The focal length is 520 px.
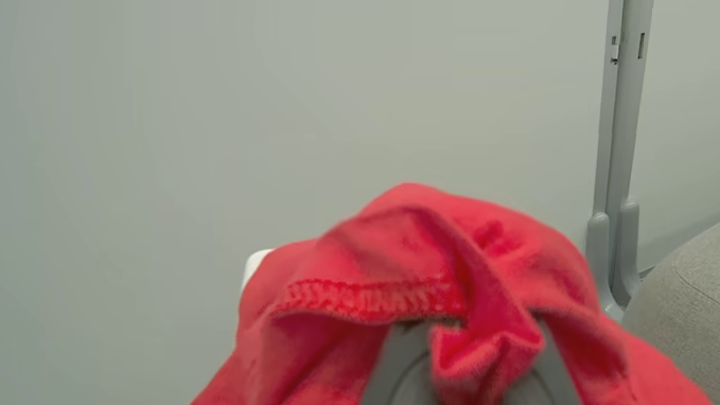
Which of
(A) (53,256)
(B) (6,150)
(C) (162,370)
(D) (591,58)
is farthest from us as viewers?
(D) (591,58)

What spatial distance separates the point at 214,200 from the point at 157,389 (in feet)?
0.73

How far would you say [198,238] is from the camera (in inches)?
21.62

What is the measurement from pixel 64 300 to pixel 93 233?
0.07 m

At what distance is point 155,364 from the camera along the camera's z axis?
582 millimetres

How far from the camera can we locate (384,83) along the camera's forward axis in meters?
0.56

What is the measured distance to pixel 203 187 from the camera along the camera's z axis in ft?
1.75

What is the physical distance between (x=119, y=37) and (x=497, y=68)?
0.39 meters

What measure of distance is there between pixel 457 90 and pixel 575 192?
27.3 centimetres

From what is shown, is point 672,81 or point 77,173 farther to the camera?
point 672,81

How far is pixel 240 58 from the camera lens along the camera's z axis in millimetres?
493

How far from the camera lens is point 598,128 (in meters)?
0.71

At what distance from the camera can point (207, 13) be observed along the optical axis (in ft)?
1.53

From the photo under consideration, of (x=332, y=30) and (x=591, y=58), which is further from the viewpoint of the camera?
(x=591, y=58)

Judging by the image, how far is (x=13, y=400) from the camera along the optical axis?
0.54 m

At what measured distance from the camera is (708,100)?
0.77 metres

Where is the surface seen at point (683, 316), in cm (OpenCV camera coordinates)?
(30.4, 10.7, 43.9)

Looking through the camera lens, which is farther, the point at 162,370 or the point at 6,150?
the point at 162,370

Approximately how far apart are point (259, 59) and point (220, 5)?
0.178 ft

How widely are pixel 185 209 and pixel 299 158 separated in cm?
11.9

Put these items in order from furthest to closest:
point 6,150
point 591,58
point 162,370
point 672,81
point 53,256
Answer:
1. point 672,81
2. point 591,58
3. point 162,370
4. point 53,256
5. point 6,150

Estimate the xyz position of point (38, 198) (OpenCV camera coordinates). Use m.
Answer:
(-0.265, -0.003, 0.483)

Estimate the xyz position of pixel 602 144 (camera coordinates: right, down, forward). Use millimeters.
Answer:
(360, -88, 723)
